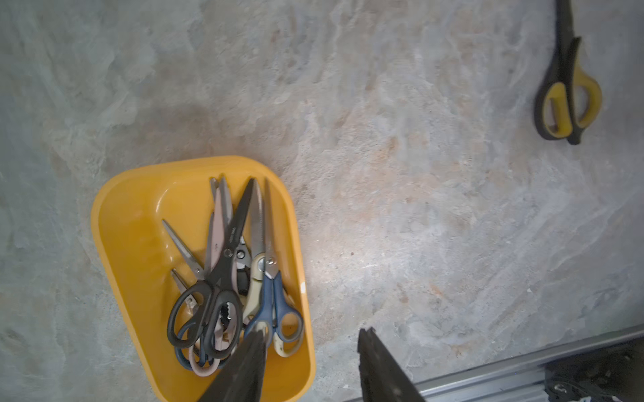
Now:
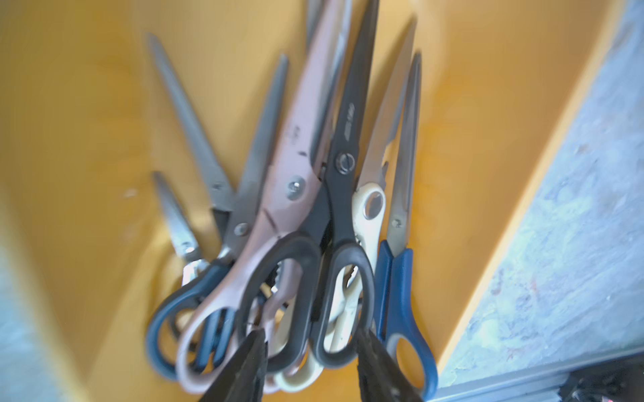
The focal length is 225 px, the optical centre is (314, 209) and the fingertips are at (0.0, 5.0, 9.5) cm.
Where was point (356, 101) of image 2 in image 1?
[236, 226]
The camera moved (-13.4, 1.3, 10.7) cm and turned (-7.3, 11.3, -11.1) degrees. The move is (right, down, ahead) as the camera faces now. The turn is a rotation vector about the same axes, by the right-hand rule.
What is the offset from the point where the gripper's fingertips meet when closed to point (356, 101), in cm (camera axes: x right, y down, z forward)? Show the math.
Match in image 1: (236, 226)
Lens distortion: small
Without the rotation = (236, 226) rotated by (7.3, -11.3, 11.1) degrees = (183, 176)
Parallax in x = 183 - 356 = -173 px
Pixels from centre = 183 - 314 = -131 px
Depth = (focal length * move right - pixels from centre * move ahead) / parallax = (225 * (-13.4) - (-131) * 10.7) / (-173) = (-3015 - (-1401.7)) / (-173) = -1613.3 / (-173) = 9.3 cm
Right of the camera: about 1.8 cm
Down from the camera: about -4.2 cm
Offset = (right, down, depth) - fingertips = (1.8, -4.2, 9.3) - (0.0, 5.0, 9.5) = (1.8, -9.2, -0.2) cm
Between the fingers? no
